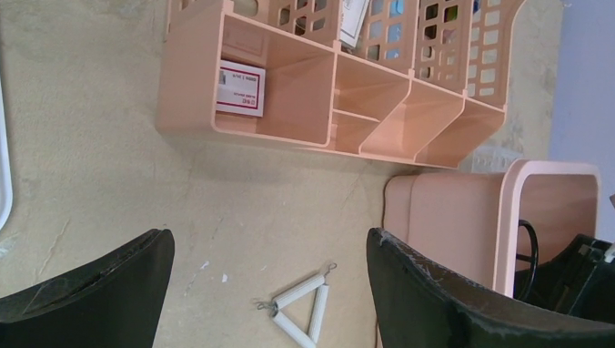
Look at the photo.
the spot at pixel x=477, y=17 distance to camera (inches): 17.0
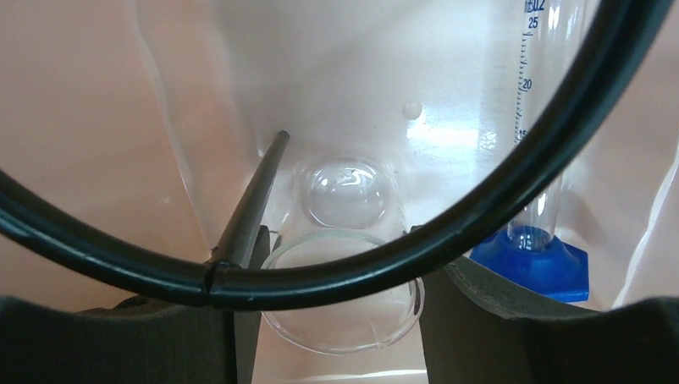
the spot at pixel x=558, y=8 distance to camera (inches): 5.7
